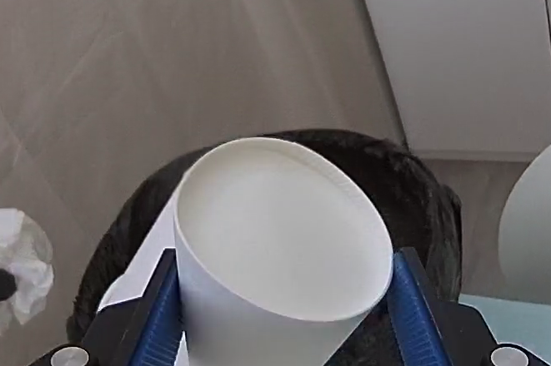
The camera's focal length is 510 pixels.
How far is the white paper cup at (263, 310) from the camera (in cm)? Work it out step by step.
True size ≈ 3.6 cm
Opposite edges: (181, 304), (361, 319)
Size in pixels = √((361 − 181)² + (319 − 304)²) = 181 px
Depth = focal length × true size / size in pixels = 510 × 3.6 / 181 = 10.1 cm
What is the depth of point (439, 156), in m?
1.634
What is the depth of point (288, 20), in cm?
109.0
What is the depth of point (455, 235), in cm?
27.5
